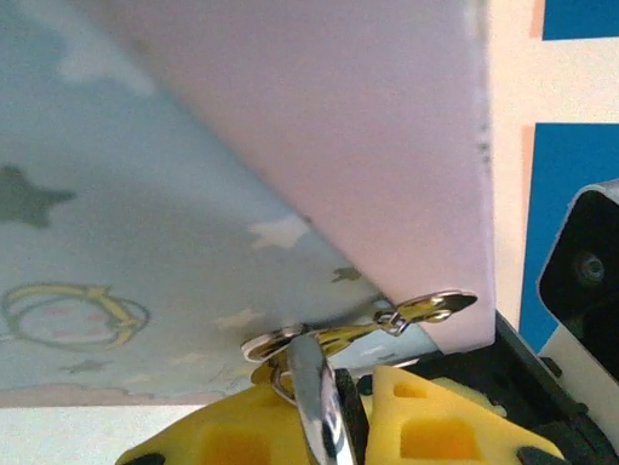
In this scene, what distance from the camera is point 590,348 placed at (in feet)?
0.421

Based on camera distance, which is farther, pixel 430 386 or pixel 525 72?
pixel 525 72

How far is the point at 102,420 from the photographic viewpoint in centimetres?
16.8

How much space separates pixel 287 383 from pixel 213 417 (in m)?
0.014

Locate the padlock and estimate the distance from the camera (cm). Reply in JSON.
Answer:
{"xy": [322, 418], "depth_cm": 6.3}

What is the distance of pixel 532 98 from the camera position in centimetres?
61.2

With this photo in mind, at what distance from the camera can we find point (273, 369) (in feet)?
0.270

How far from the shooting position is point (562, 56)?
23.55 inches

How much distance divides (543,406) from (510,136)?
1.815ft

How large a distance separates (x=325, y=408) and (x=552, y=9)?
27.75 inches

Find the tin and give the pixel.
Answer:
(126,168)

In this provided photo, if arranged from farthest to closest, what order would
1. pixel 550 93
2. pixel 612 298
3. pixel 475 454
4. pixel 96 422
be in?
pixel 550 93
pixel 96 422
pixel 612 298
pixel 475 454

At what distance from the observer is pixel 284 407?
0.077m

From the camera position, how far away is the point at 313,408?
66 mm

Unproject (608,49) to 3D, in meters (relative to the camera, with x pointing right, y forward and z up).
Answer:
(0.381, 0.576, 0.234)

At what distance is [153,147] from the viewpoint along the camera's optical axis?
39 millimetres

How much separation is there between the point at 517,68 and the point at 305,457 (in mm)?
673

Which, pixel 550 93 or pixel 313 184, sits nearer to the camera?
pixel 313 184

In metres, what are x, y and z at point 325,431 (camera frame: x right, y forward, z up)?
(0.002, 0.062, -0.026)
